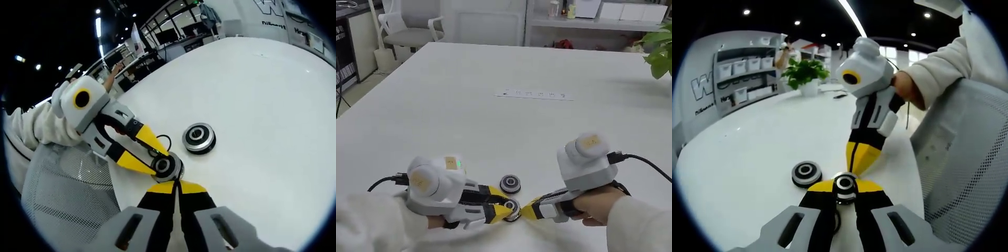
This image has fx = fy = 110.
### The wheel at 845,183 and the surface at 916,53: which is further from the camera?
the surface at 916,53

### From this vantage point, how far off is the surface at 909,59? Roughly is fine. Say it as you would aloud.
three hundred eighty-three centimetres

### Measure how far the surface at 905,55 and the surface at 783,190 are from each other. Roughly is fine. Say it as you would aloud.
five hundred ninety-five centimetres

